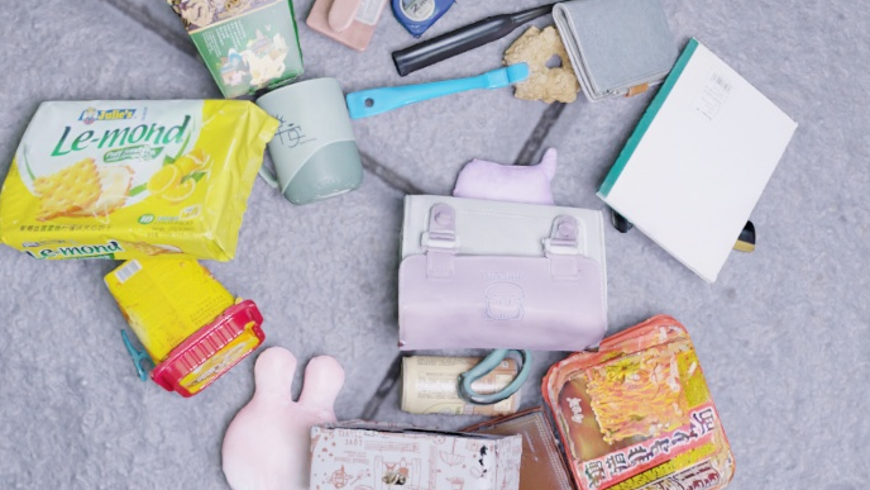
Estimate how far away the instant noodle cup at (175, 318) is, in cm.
109.8
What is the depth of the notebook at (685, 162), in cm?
116.2
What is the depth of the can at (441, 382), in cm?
115.2
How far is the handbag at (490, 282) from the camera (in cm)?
111.1
